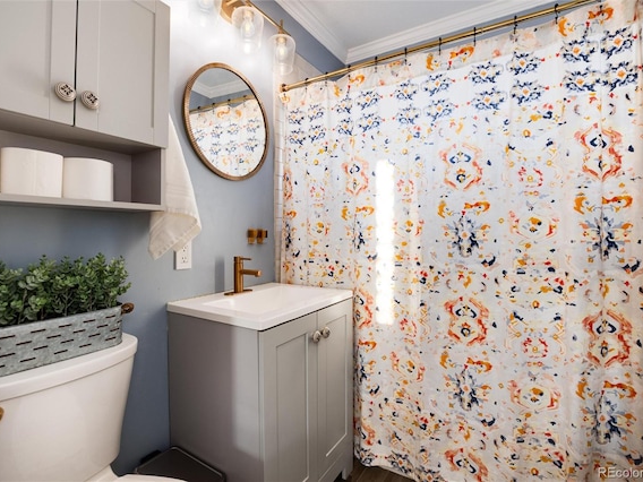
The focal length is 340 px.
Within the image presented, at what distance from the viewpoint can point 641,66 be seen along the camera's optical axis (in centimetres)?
123

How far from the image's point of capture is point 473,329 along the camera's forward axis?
1501mm

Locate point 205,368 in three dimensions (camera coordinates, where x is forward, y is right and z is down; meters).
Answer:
(1.29, -0.45, 0.49)

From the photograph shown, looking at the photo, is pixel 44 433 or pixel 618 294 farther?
pixel 618 294

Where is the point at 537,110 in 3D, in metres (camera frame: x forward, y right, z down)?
(1.38, 0.86, -0.52)

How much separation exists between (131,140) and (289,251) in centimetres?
109

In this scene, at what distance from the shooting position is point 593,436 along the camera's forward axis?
1.34 metres

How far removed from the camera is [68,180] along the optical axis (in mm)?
962

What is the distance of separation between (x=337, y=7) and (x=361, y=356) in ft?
6.86

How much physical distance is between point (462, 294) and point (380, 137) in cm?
84

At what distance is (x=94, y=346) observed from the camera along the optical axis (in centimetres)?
96

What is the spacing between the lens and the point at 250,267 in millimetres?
1856

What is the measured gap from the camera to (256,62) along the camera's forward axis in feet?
6.20

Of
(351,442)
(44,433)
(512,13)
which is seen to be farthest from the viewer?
(512,13)

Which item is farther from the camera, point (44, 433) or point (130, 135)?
point (130, 135)

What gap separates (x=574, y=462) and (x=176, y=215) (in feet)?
5.93

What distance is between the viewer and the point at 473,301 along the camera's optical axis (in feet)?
4.91

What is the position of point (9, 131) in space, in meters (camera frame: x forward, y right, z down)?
(0.94, -0.90, -0.31)

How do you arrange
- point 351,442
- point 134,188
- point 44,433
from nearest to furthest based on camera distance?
point 44,433
point 134,188
point 351,442

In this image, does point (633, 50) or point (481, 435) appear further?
point (481, 435)

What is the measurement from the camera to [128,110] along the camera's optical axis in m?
1.02

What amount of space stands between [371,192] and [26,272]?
139 cm

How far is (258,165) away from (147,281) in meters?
0.87
